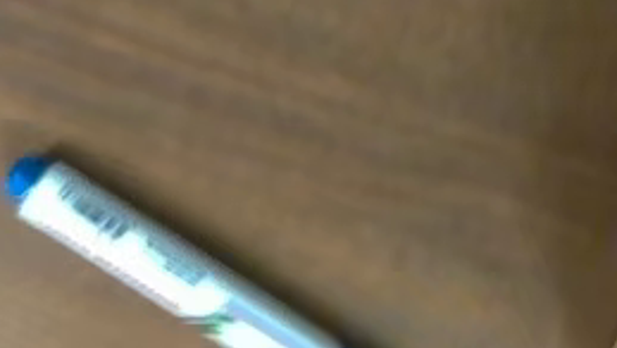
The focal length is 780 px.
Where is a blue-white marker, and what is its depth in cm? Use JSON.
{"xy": [67, 206], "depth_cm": 20.4}
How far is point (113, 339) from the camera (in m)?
0.225
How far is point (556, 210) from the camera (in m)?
0.217
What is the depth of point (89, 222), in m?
0.205
